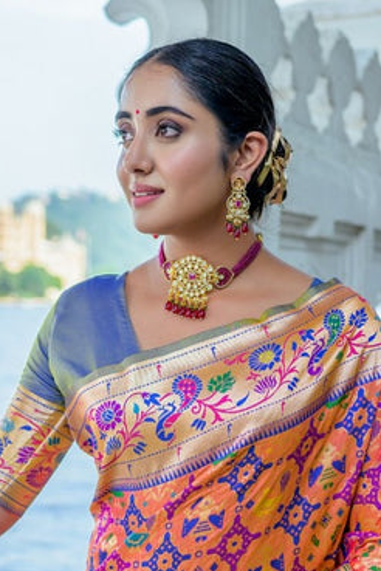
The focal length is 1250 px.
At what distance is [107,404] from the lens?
130 cm

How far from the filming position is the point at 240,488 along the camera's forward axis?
1282mm

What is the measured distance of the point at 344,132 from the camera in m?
2.88

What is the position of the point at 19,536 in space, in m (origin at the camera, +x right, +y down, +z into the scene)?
(-2.24, 3.27, 16.15)

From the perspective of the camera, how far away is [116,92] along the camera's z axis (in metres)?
1.41

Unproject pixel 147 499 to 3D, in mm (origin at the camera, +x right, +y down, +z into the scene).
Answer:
(-44, 222, 1291)

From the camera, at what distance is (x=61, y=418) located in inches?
55.1

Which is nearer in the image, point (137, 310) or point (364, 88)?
point (137, 310)

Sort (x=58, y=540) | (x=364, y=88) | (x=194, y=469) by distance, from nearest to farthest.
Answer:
(x=194, y=469)
(x=364, y=88)
(x=58, y=540)

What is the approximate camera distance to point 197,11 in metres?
2.21

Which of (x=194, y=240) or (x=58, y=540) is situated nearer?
(x=194, y=240)

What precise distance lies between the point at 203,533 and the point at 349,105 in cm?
186

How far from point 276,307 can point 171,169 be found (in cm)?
19

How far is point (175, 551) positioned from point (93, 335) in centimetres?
25

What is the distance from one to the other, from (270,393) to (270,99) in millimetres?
322

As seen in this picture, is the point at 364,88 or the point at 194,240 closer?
the point at 194,240

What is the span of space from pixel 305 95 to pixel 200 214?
4.45ft

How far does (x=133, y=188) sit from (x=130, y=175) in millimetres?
13

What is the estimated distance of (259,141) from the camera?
1342 millimetres

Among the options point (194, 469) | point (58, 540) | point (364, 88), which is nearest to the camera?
point (194, 469)

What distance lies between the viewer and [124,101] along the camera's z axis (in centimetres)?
135

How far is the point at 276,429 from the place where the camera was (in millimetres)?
1291

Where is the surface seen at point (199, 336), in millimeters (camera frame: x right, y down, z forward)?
(9, 54, 1318)
